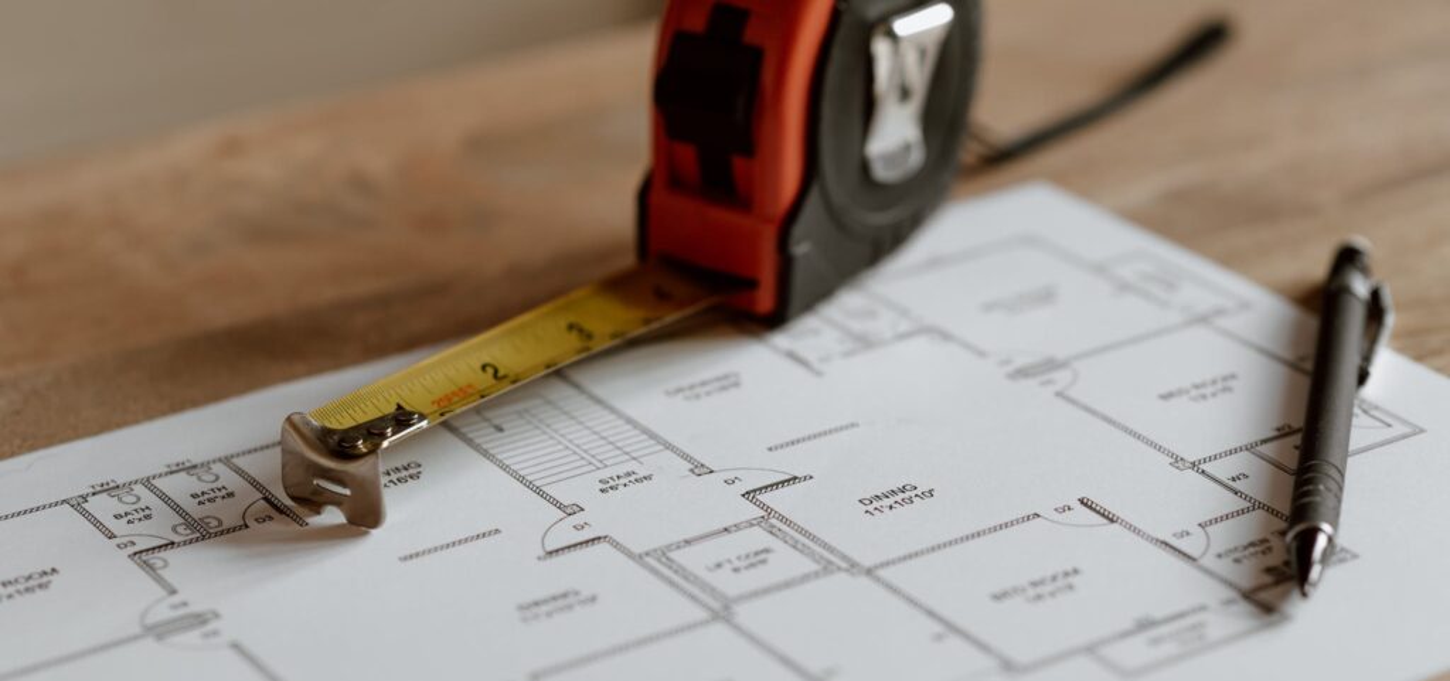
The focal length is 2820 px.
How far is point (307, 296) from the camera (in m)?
0.74
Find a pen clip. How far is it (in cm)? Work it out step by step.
Pixel: (1377, 326)
Endpoints: (1362, 385), (1384, 283)
Size in the image = sqrt((1384 - 1362)^2 + (385 - 283)^2) = 104 px
Real size: about 2.7 cm
Depth = focal length * real size / size in the image = 2820 * 2.7 / 104 = 73.2 cm
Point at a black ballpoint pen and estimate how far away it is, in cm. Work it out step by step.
Pixel: (1333, 407)
Endpoints: (1302, 592), (1365, 244)
Size in the image = sqrt((1365 - 1302)^2 + (592 - 244)^2) = 354 px
Real size: about 8.3 cm
Depth = focal length * real size / size in the image = 2820 * 8.3 / 354 = 66.1 cm
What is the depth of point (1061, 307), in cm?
73.2
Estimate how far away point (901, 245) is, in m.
0.76
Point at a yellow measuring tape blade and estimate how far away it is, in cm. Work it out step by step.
Pixel: (531, 346)
Endpoints: (322, 424), (737, 288)
Size in the image = sqrt((737 - 322)^2 + (424 - 288)^2) = 437 px
Real size: about 10.6 cm
Depth = focal length * real size / size in the image = 2820 * 10.6 / 437 = 68.4 cm
